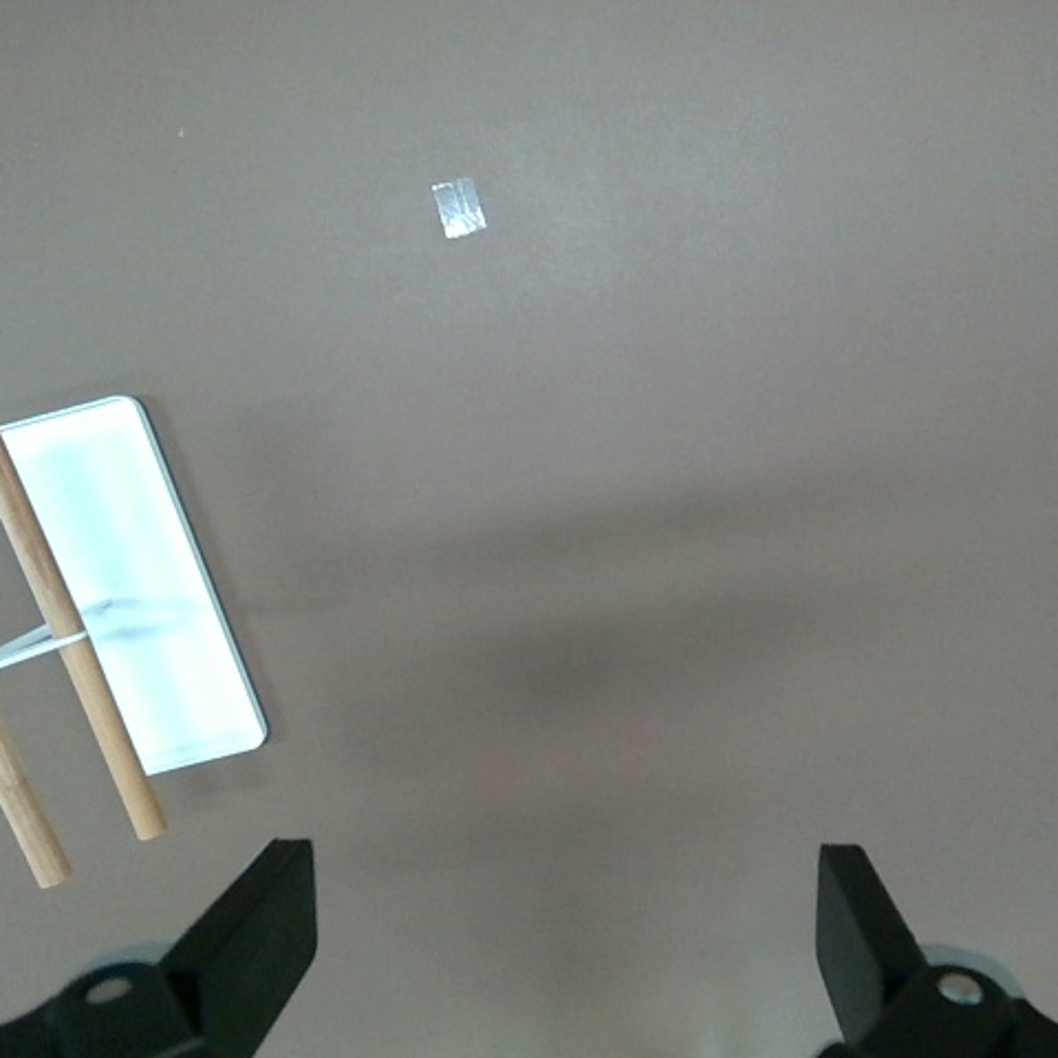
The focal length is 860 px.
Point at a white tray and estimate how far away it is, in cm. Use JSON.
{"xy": [91, 463], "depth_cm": 52.4}
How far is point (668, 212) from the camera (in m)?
0.51
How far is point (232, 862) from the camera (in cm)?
59.7
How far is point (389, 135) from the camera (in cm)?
49.0
